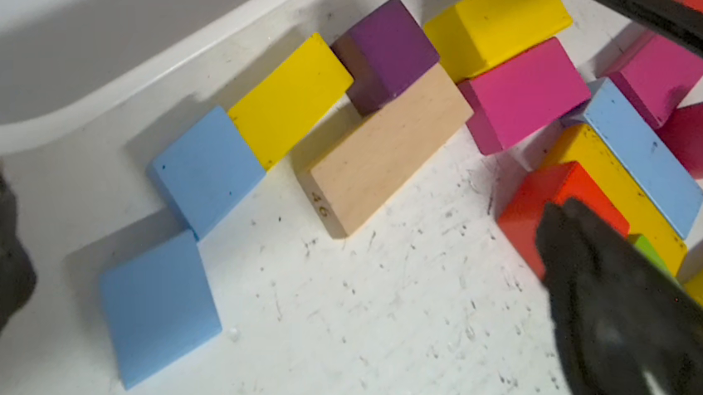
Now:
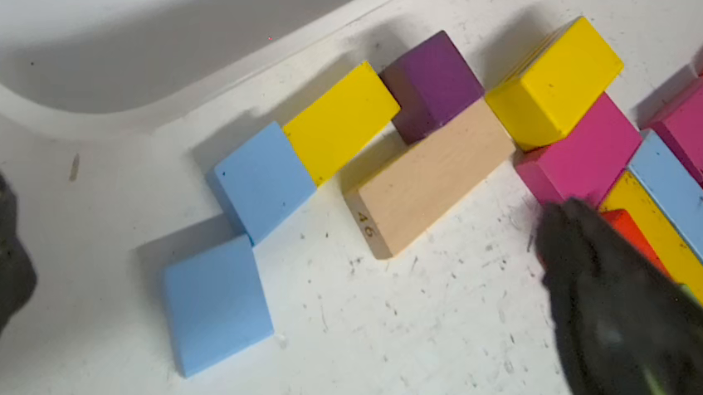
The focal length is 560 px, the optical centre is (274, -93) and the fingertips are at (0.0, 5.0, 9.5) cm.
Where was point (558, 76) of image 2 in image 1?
[509, 30]
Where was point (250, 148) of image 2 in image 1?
[192, 136]
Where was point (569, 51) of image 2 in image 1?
[522, 5]
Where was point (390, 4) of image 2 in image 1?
out of view
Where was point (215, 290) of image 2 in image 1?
[158, 291]
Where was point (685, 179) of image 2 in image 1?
[641, 126]
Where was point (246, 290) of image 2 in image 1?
[192, 288]
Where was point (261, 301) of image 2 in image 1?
[208, 298]
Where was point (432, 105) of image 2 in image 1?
[385, 76]
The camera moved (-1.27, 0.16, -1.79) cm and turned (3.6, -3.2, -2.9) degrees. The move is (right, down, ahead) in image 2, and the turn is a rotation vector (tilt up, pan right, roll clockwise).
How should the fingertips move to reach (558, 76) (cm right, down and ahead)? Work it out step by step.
In image 1: (509, 30)
Lens distortion: small, but non-square pixels can throw off triangulation
Estimated depth ~ 25.0 cm
Right of the camera ~ 12.7 cm
Down from the camera ~ 7.1 cm
From the fingertips = (right, down, depth) - fingertips = (12.7, 7.1, 25.0) - (0.0, 5.0, 9.5) = (12.7, 2.1, 15.5) cm
Between the fingers? no
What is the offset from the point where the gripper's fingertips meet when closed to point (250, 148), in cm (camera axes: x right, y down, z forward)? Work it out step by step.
In image 1: (192, 136)
Lens distortion: small
Without the rotation = (192, 136) rotated by (-3.6, 3.2, 2.9) degrees = (209, 173)
Disparity in x = 209 - 250 = -41 px
Pixels from centre = 209 - 274 = -65 px
Depth = (focal length * move right - pixels from centre * move ahead) / disparity = (560 * (-1.27) - (-65) * (-1.79)) / (-41) = (-711.2 - 116.35) / (-41) = -827.55 / (-41) = 20.2 cm
Right of the camera ~ -0.9 cm
Down from the camera ~ 8.1 cm
From the fingertips = (right, down, depth) - fingertips = (-0.9, 8.1, 20.2) - (0.0, 5.0, 9.5) = (-0.9, 3.1, 10.7) cm
Between the fingers? no
